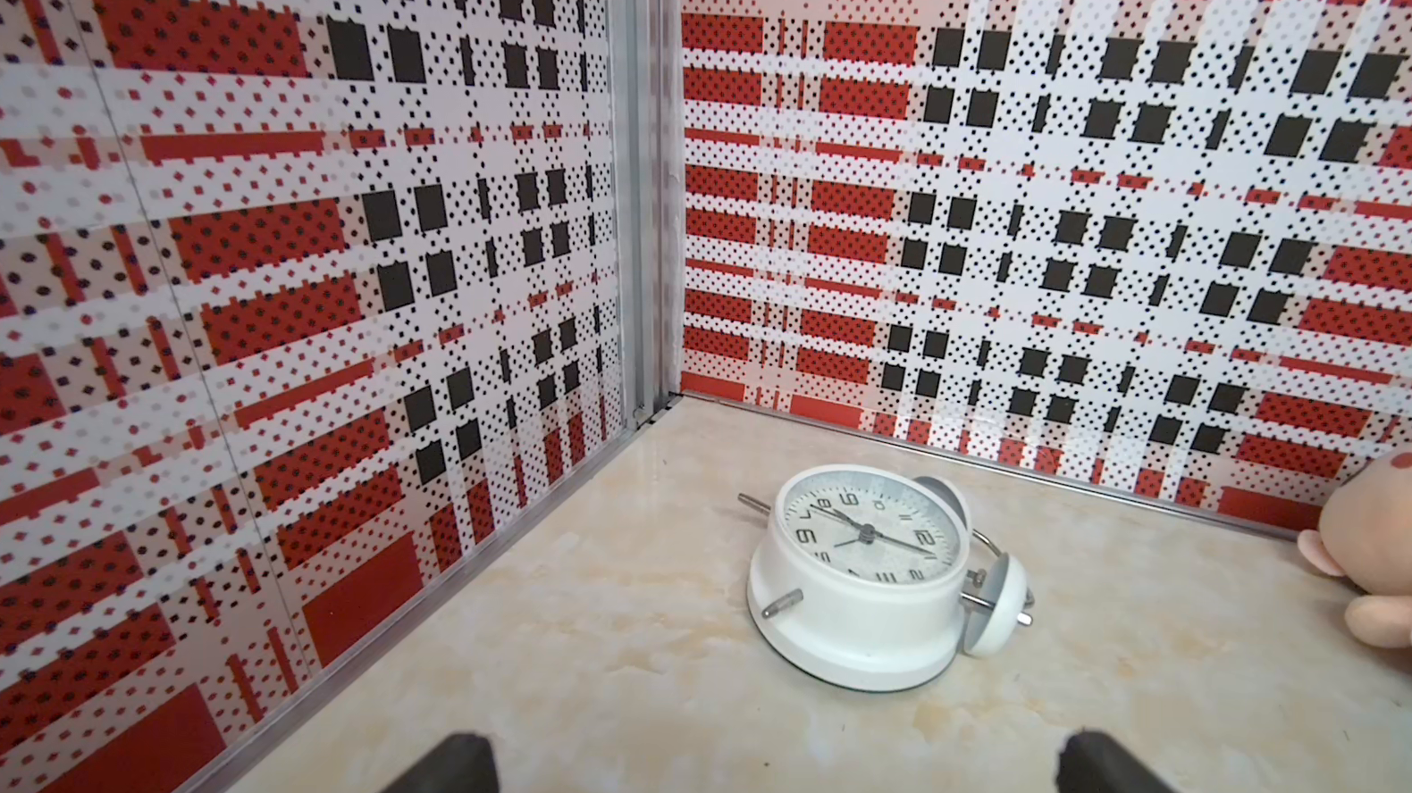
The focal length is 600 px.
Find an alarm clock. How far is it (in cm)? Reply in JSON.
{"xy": [864, 607], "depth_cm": 26.5}
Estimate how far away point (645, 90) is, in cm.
44.3
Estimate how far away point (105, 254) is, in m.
0.208
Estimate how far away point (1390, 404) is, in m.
0.425
